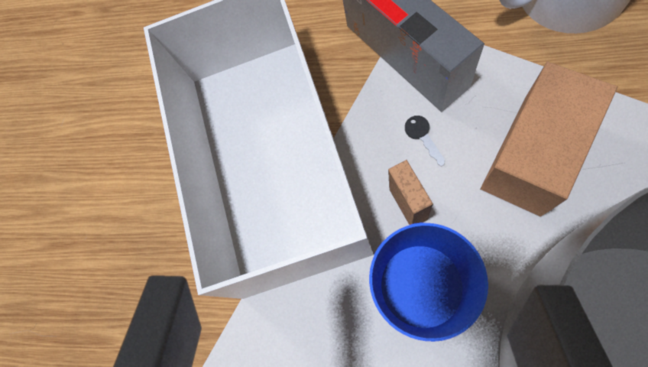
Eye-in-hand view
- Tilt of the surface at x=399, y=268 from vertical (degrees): 90 degrees
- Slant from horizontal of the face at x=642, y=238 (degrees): 74 degrees
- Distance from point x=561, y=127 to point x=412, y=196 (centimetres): 10.0 centimetres
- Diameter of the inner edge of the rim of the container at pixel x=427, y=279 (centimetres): 6.1 centimetres
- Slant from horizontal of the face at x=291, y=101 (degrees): 0 degrees
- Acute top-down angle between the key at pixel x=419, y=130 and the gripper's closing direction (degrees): 52 degrees
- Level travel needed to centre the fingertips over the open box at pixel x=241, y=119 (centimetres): 14.1 centimetres
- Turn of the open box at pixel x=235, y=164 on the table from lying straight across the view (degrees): 73 degrees
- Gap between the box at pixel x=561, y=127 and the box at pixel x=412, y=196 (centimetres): 4.4 centimetres
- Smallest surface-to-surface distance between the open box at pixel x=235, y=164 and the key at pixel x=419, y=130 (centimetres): 5.4 centimetres
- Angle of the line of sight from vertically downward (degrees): 19 degrees
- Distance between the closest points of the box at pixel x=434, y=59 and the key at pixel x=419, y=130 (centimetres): 1.3 centimetres
